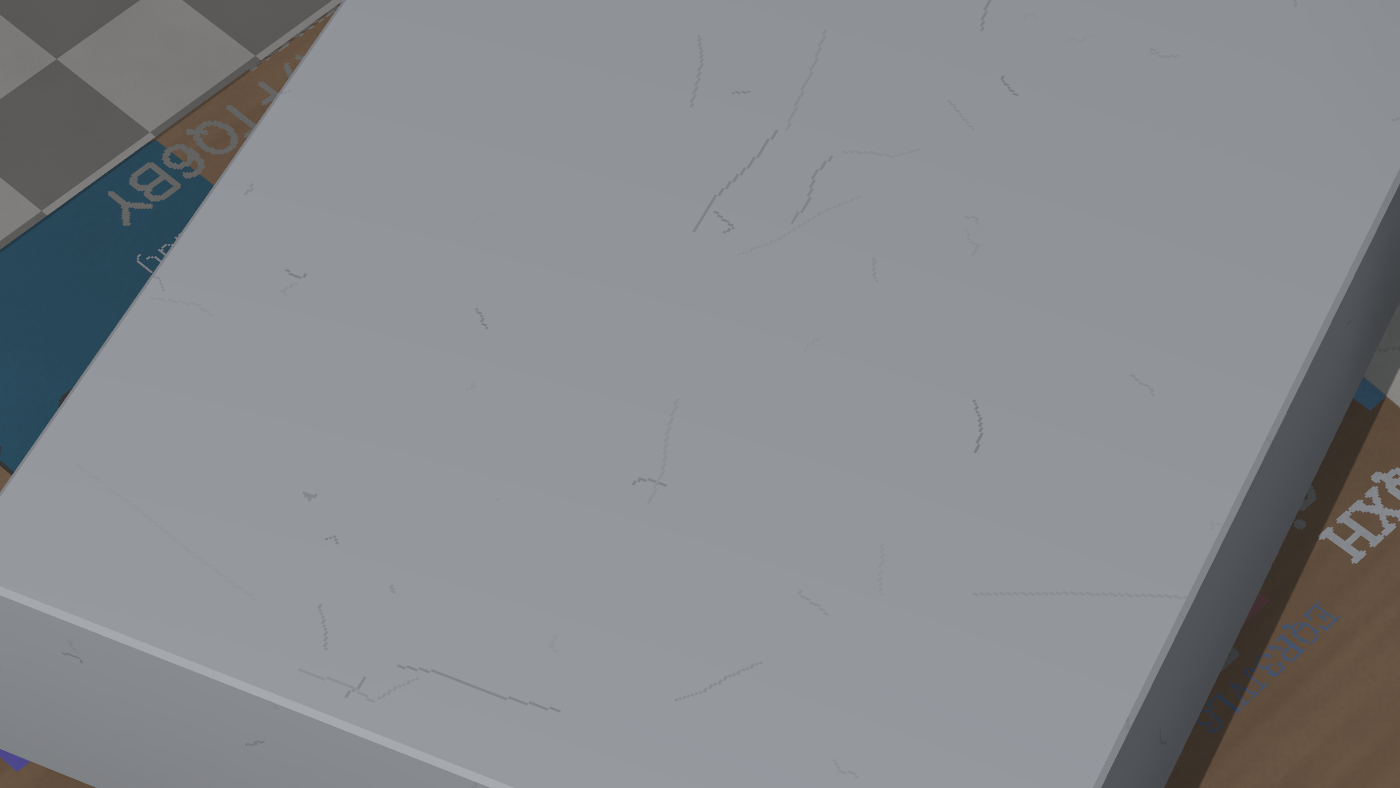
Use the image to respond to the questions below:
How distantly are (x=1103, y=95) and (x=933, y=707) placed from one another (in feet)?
0.351

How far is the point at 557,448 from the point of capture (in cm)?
62.0

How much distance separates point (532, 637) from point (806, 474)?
0.044 m

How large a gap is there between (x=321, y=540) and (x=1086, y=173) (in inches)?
4.73

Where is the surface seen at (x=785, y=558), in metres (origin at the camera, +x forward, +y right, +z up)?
(0.608, 0.011, -0.021)

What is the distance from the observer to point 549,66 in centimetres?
66.2

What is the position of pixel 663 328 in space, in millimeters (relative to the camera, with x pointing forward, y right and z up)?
(632, -5, 9)

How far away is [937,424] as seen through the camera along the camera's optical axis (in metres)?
0.621

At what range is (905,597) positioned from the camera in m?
0.604

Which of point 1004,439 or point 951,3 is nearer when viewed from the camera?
point 1004,439

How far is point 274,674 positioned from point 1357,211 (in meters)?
0.163

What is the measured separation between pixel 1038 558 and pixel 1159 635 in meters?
0.019

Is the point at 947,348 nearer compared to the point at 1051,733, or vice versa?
the point at 1051,733

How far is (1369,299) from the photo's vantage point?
2.157 feet

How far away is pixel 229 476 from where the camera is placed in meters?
0.618

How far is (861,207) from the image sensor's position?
64.5cm

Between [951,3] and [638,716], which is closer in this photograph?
[638,716]

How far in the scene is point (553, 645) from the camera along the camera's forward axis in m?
0.600

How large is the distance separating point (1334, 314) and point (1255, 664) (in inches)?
2.01

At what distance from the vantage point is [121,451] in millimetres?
620

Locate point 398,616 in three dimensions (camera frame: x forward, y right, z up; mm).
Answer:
(603, -39, -29)
